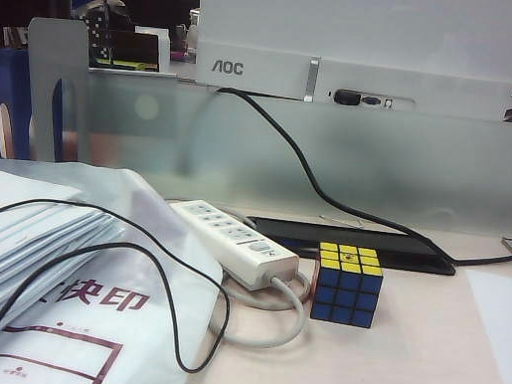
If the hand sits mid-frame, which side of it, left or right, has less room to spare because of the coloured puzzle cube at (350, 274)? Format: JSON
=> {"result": "right"}
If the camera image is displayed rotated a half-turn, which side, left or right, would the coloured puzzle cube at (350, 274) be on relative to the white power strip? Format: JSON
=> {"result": "left"}
